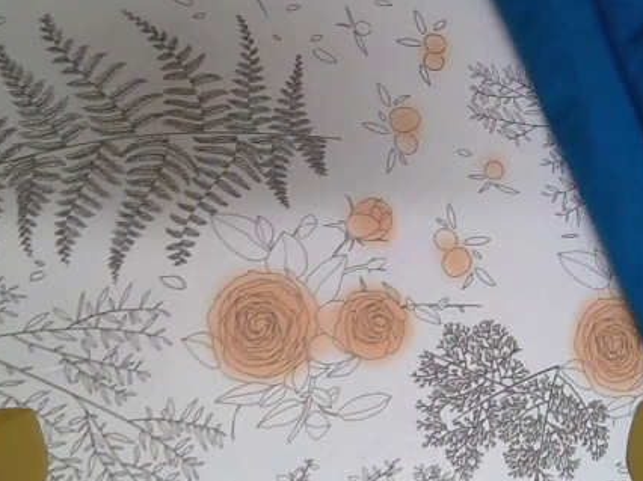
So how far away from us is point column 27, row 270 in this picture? From the lens, point column 27, row 270 is about 20.5 cm away.
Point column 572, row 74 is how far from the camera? The range from the camera to point column 572, row 74 is 24.8 cm.
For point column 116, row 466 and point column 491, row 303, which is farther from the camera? Between point column 116, row 466 and point column 491, row 303, the object deeper in the scene is point column 491, row 303.
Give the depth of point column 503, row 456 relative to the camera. The distance from the camera to point column 503, row 456 is 23.0 cm.
